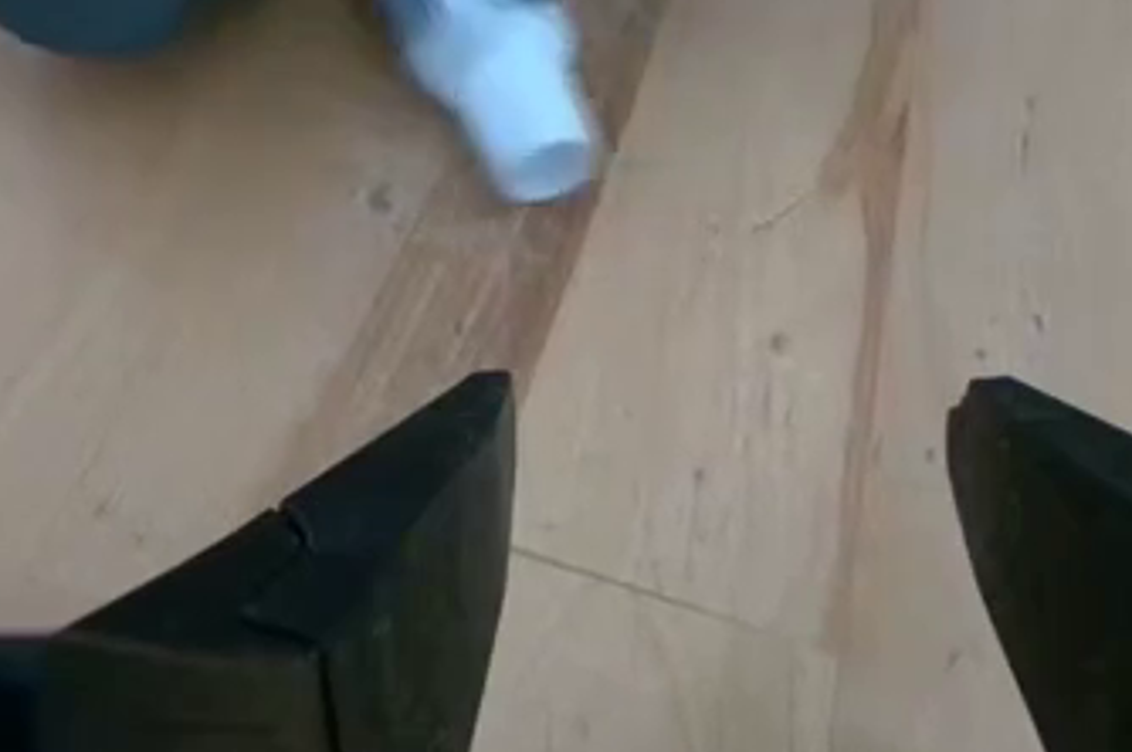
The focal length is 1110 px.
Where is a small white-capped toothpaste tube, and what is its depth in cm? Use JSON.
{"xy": [476, 18], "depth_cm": 16.2}
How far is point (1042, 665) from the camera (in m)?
0.088
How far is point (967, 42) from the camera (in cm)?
21.5
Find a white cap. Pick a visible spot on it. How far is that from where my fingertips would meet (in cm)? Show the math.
Where the fingertips would meet: at (730, 418), depth ≈ 10.9 cm
White cap: at (516, 99), depth ≈ 15.8 cm
Ahead = object depth - fingertip depth = 15.8 - 10.9 = 4.9 cm
Right of the fingertips ≈ -2.6 cm
Down from the fingertips ≈ -3.7 cm
Total distance = √(ahead² + right² + down²) = √(4.9² + (-2.6)² + (-3.7)²) = 6.7 cm
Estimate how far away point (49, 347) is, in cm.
13.9
